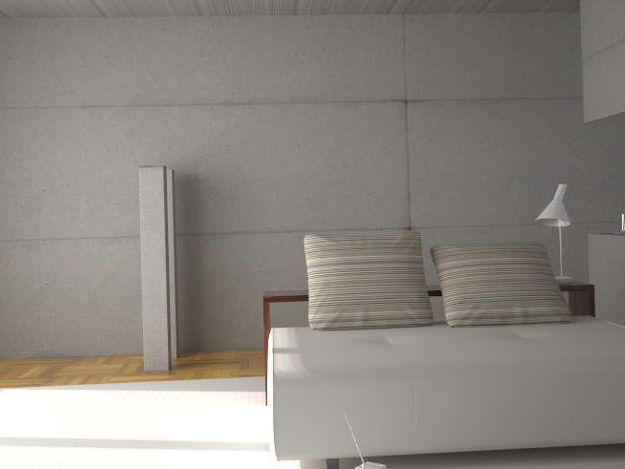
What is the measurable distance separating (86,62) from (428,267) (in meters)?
3.75

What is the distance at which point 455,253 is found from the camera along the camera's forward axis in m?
5.58

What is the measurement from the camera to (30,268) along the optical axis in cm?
788

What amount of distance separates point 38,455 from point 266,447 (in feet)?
4.02

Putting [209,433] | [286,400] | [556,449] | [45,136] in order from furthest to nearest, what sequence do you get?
[45,136], [209,433], [556,449], [286,400]

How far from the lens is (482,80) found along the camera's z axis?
26.4ft

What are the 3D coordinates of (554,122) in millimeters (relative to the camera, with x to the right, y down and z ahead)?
(2356, -1085, 8095)

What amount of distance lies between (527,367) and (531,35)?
486 cm

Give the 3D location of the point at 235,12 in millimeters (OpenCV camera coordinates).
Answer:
(-719, -2062, 7802)

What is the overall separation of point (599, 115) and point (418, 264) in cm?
243

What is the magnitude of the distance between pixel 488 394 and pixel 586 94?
3.94m

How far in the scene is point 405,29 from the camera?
26.3ft

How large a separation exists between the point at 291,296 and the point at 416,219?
108 inches

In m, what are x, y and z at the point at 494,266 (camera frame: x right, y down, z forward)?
(1.18, 0.20, 5.44)

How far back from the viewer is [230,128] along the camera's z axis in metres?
7.95

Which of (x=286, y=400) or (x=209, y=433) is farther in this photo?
(x=209, y=433)

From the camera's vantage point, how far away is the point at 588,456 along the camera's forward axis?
4234 millimetres

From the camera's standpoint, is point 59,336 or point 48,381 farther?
point 59,336

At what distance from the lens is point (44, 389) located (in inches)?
253

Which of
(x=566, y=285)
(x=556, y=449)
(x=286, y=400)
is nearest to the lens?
(x=286, y=400)

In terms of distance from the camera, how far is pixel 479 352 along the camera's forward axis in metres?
4.31

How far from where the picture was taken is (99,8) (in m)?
7.51
